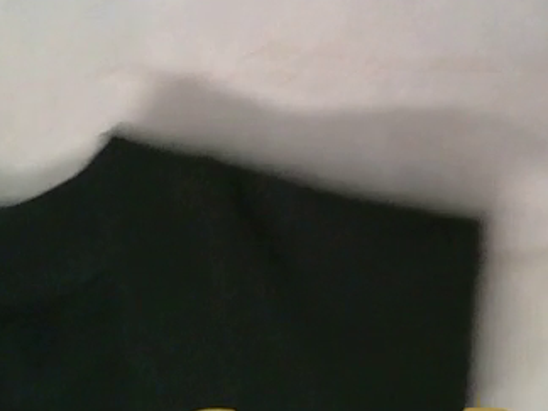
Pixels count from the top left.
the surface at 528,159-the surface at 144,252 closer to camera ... The surface at 528,159
